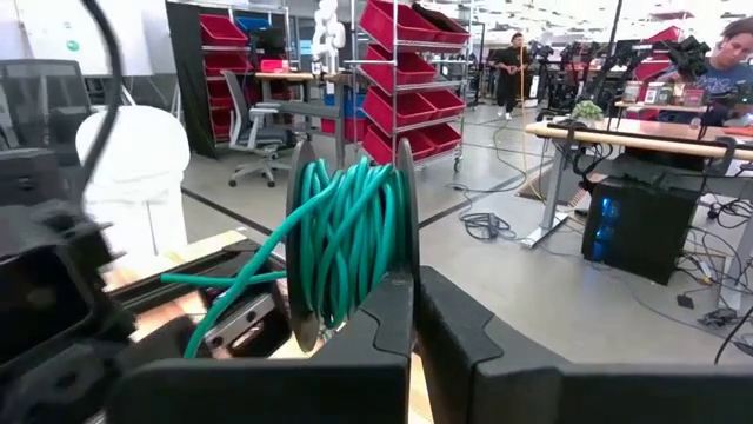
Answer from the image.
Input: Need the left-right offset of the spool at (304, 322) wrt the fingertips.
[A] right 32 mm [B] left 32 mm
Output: B
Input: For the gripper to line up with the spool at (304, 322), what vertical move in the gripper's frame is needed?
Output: down 12 mm
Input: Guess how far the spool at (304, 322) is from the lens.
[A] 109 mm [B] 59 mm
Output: A
